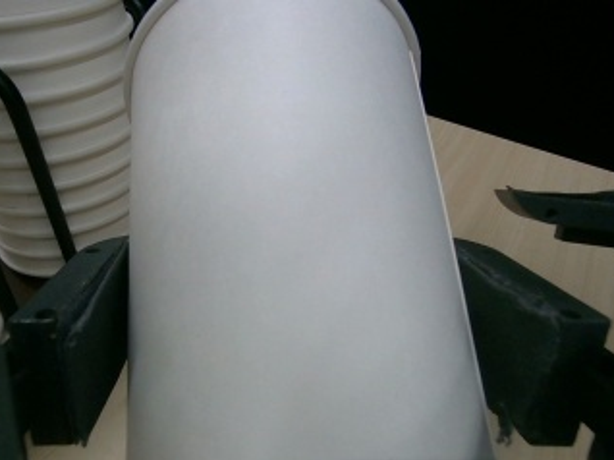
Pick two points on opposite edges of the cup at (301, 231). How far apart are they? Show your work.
Physical size ≈ 6.2 cm
Endpoints: (131, 232), (449, 231)
Size in pixels = √((449 − 131)² + (232 − 231)²) = 318 px
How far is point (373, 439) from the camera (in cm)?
6.2
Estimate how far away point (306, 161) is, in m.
0.070
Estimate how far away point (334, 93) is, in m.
0.074
